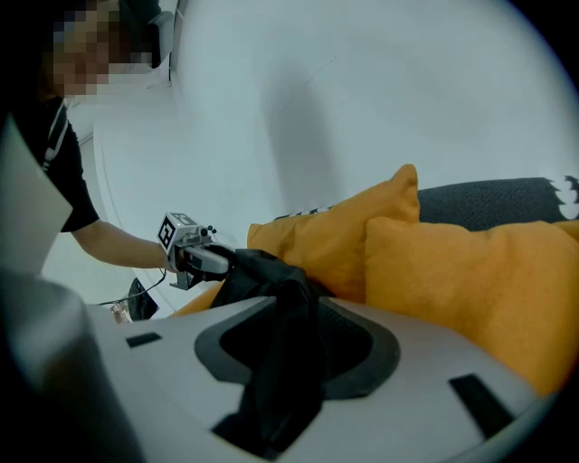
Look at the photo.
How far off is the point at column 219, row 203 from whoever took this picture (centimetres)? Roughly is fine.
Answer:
108 centimetres
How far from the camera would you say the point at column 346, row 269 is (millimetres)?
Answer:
132 millimetres
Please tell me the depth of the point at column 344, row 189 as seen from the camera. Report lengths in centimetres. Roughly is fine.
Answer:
30 centimetres
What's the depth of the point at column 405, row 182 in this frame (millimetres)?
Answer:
110 millimetres
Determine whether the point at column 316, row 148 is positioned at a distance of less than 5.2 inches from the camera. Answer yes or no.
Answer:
No
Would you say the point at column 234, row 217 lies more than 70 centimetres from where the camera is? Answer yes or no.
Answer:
Yes
